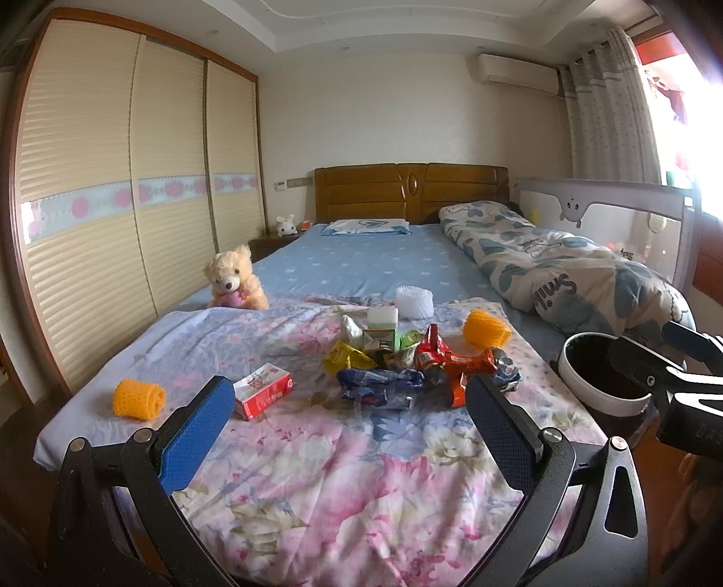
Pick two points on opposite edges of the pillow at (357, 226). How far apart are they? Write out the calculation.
Actual span ~ 66.9 cm
Opposite edges: (325, 227), (409, 226)
Span in the image = sqrt((409 - 325)**2 + (227 - 226)**2) = 84 px
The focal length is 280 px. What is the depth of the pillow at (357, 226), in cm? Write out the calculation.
Depth = focal length * actual span / span in the image = 280 * 66.9 / 84 = 223.0 cm
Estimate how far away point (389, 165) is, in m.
2.24
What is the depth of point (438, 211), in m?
2.26
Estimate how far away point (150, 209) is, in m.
1.32
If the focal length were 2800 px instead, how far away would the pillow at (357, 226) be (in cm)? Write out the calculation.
Depth = focal length * actual span / span in the image = 2800 * 66.9 / 84 = 2230.0 cm
